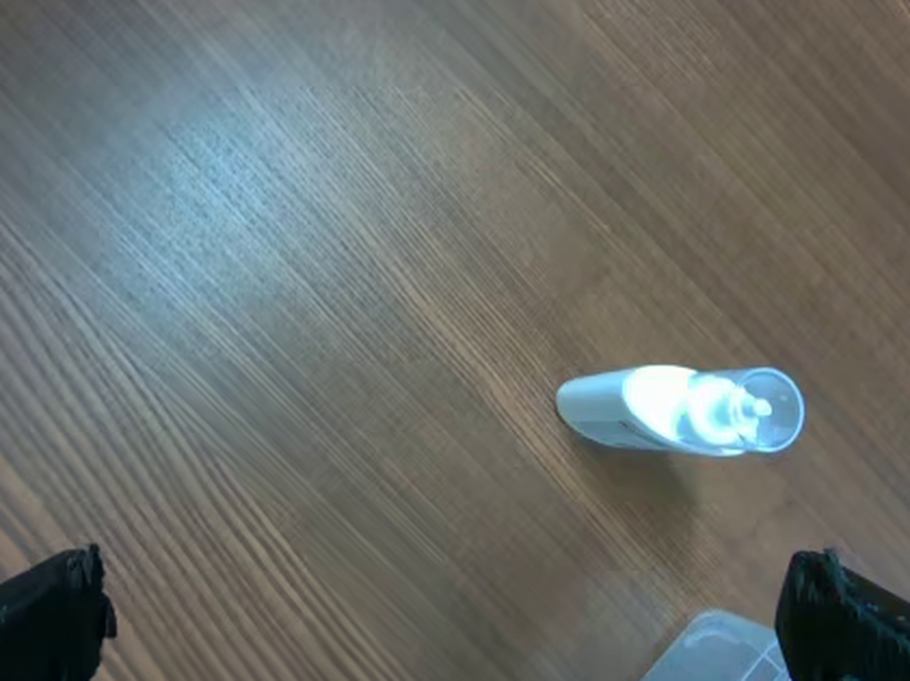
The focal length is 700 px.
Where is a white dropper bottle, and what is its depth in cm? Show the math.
Pixel: (658, 405)
Endpoints: (679, 450), (681, 367)
Size in pixels = √((681 - 679)² + (450 - 367)²) = 83 px
Physical size ≈ 3.3 cm
Depth = focal length · physical size / size in pixels = 700 · 3.3 / 83 = 27.8 cm
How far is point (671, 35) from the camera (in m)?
0.415
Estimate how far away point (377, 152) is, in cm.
37.3
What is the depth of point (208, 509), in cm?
33.6
